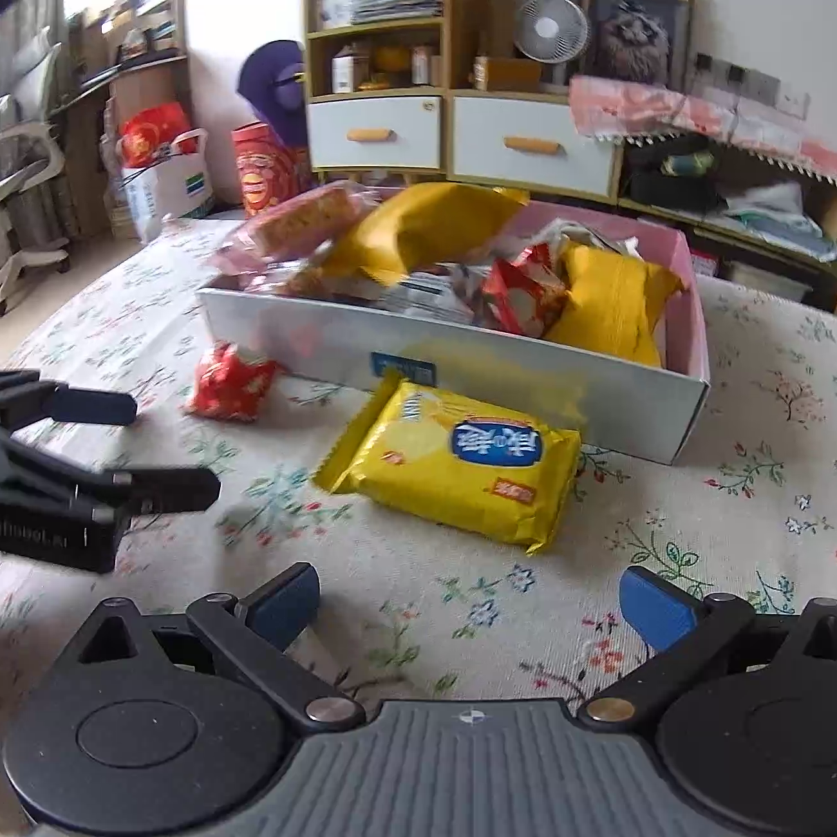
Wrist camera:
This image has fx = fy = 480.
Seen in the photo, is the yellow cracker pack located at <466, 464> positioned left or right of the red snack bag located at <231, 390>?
right
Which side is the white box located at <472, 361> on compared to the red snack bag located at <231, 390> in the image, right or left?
right
